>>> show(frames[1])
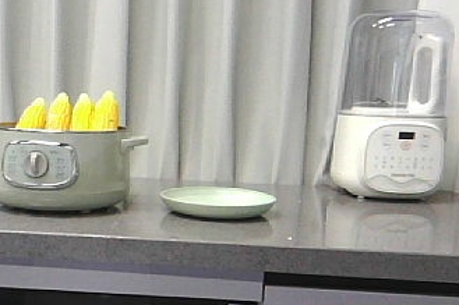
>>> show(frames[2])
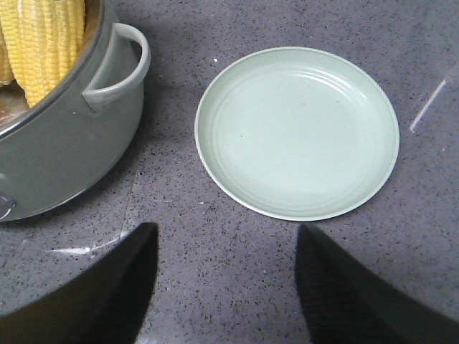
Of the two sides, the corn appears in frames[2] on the left.
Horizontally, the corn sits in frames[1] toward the left.
